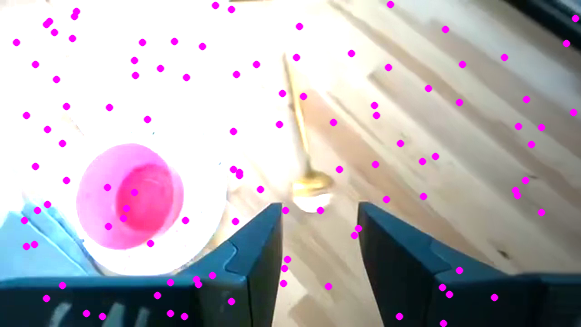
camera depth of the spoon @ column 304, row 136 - 35.4 cm
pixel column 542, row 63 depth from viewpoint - 33.4 cm
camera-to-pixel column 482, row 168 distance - 32.3 cm
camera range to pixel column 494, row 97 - 33.5 cm
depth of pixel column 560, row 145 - 31.6 cm
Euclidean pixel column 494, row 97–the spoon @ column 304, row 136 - 22.2 cm
